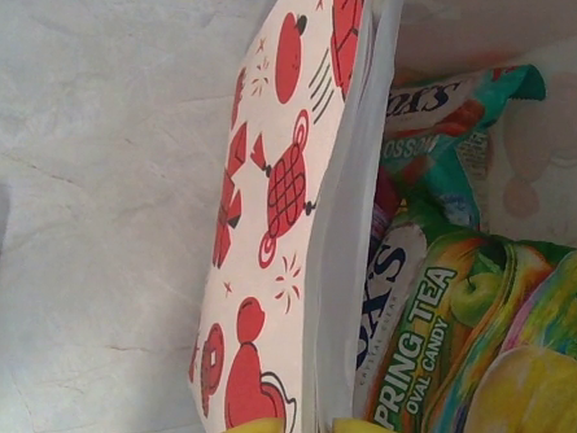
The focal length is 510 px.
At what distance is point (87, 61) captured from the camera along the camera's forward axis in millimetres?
304

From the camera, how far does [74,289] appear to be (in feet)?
0.97

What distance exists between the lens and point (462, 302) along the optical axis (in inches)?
7.11

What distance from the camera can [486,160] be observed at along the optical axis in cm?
26.8

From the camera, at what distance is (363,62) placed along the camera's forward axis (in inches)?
3.76

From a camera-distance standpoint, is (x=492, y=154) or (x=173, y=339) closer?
(x=492, y=154)

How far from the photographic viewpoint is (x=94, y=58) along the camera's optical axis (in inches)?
12.01

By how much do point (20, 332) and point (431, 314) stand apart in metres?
0.23

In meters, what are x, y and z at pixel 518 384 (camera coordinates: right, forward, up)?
(0.072, 0.154, -0.053)

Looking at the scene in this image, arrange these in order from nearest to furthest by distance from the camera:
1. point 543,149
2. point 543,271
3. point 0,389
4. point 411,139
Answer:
point 543,271, point 543,149, point 411,139, point 0,389

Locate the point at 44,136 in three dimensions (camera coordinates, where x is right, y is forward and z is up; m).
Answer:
(-0.139, 0.297, 0.045)

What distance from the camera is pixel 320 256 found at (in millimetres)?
93

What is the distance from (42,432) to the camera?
0.29m

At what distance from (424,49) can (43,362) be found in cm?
26.8

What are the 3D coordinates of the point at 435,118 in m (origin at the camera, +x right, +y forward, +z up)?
(0.071, 0.249, 0.047)

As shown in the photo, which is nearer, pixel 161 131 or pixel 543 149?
pixel 543 149

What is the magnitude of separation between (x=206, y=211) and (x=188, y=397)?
0.379 ft

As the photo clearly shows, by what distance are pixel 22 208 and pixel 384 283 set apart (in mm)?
210

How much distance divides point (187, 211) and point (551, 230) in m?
0.20

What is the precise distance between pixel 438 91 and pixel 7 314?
264mm

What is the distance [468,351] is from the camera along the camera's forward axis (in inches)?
6.69

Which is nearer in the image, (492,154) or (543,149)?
(543,149)

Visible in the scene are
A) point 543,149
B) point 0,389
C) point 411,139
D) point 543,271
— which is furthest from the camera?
point 0,389
